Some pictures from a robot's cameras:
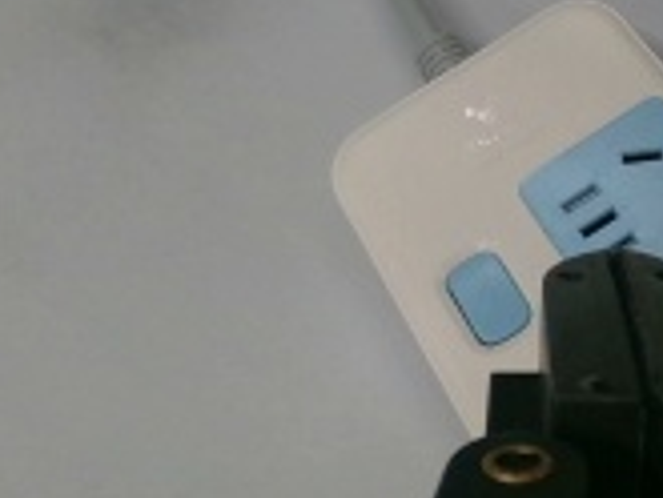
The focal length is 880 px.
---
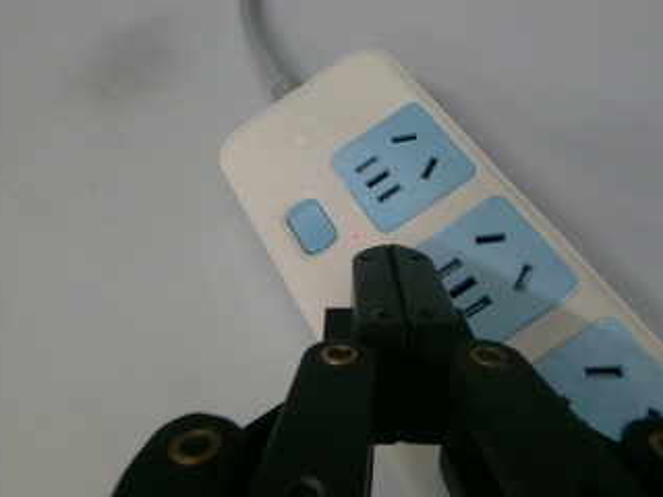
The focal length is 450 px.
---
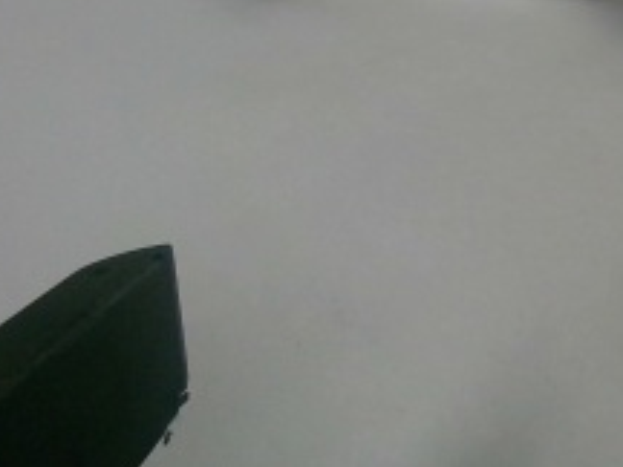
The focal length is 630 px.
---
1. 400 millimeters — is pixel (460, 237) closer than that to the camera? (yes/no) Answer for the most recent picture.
yes
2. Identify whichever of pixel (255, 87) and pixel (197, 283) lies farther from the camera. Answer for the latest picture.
pixel (255, 87)
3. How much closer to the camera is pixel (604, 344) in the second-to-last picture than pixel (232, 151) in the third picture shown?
128 millimeters
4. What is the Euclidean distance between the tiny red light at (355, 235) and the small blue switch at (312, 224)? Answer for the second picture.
14 millimeters
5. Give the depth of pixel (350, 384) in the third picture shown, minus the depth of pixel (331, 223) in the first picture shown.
-41 millimeters
